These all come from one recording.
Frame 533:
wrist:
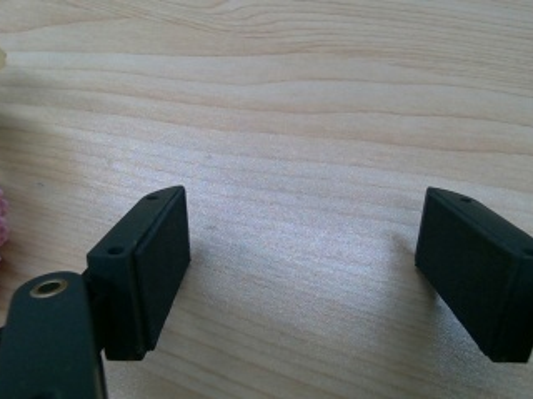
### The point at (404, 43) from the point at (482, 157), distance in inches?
roughly 2.3 in

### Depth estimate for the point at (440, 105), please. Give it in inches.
roughly 5.1 in

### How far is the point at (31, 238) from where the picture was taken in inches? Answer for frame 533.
roughly 4.2 in

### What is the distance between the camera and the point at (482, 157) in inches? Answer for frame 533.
roughly 4.7 in

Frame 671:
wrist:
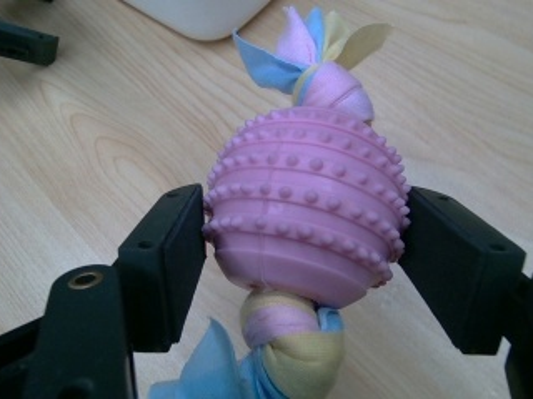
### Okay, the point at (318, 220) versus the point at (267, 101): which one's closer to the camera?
the point at (318, 220)

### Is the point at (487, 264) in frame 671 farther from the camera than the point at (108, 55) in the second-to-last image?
no

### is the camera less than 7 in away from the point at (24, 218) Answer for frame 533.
yes

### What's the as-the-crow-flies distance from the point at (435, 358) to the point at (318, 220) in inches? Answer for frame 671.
roughly 5.2 in

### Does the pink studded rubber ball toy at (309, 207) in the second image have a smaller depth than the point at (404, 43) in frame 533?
yes

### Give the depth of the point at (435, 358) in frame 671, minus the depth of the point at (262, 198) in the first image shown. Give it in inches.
2.1 in

